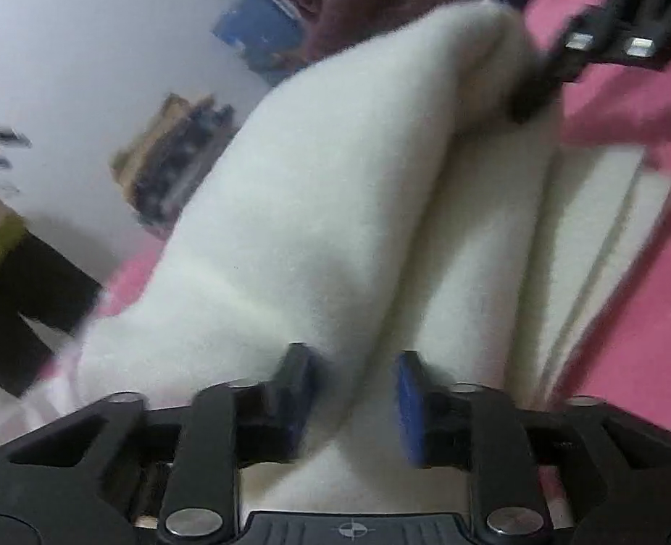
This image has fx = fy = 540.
> how far is the spot at pixel (179,39) from the spot at pixel (78,121) in real life
Tell me briefly.
Roughly 1.5 ft in a straight line.
> Tell me how far into the scene the spot at pixel (110,84) sits, measured from the camera. Tell me briefly.
Depth: 5.6 ft.
> please estimate depth for the spot at pixel (78,121)
Answer in a sentence.
The spot at pixel (78,121) sits about 5.5 ft away.
> I need to know: is the spot at pixel (557,358) nearer the camera than the spot at pixel (118,37) is?
Yes
> If I drew a straight line from the spot at pixel (117,43) to the spot at pixel (557,358), how long would it be? Tell me briefly.
Somewhere around 6.3 ft.
